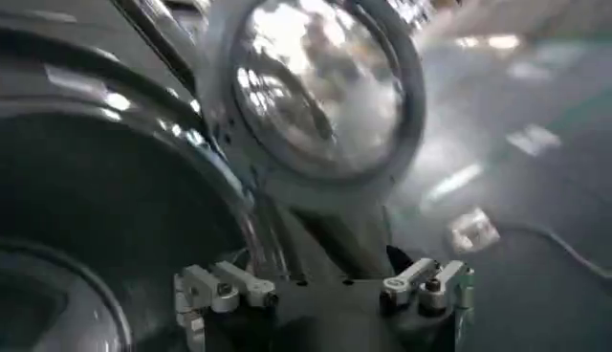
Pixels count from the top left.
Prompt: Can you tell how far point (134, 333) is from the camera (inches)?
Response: Around 33.8 in.

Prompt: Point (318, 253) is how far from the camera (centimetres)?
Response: 73.1 cm from the camera.

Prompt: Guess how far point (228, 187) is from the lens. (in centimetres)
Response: That's 59.1 cm.

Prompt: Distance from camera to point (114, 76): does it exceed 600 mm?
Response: No.

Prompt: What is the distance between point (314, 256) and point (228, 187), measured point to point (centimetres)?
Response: roughly 25.5 cm

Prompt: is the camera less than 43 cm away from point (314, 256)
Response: No.

